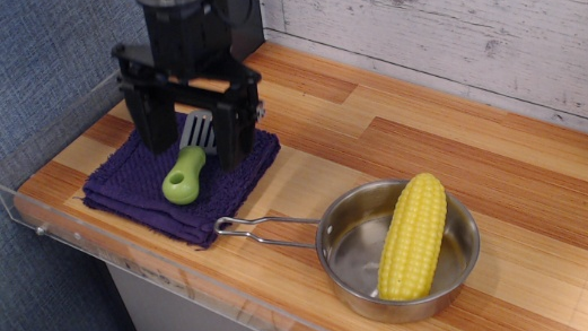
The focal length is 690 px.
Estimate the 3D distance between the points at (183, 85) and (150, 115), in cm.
3.1
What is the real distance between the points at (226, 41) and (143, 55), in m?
0.05
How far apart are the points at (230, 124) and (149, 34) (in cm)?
6.8
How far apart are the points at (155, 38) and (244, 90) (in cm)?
5.8
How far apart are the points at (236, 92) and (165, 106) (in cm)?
7.1
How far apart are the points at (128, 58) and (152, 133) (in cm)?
5.1
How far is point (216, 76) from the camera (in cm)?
39.5
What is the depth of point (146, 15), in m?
0.39
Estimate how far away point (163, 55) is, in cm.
39.9
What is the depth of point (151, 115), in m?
0.44
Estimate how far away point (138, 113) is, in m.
0.43
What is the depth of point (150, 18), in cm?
38.7
